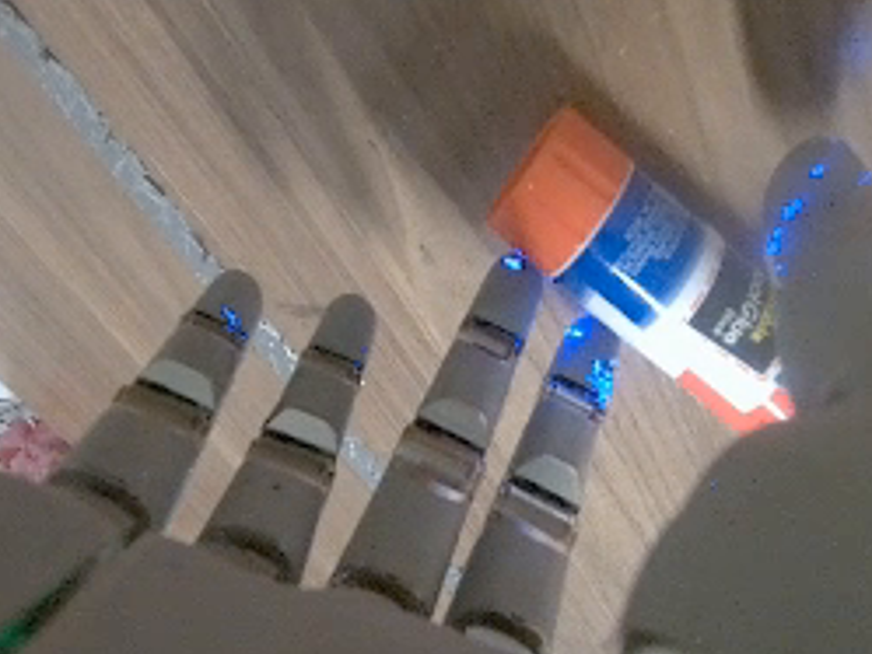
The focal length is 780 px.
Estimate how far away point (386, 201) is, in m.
0.198
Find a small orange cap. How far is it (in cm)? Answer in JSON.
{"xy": [576, 169], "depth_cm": 14.2}
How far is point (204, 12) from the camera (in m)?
0.180
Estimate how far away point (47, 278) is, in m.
0.320
